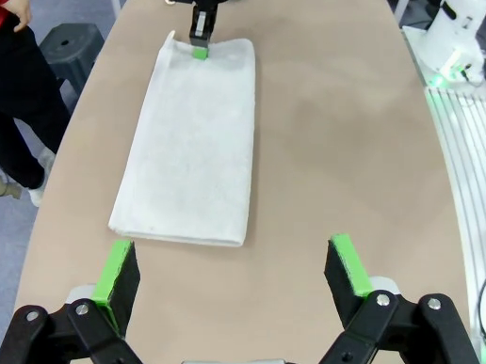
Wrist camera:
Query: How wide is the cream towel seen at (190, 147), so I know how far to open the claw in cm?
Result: Roughly 17.1 cm.
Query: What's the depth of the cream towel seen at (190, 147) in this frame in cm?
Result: Roughly 47.6 cm.
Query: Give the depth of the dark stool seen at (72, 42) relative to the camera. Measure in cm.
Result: Roughly 129.7 cm.
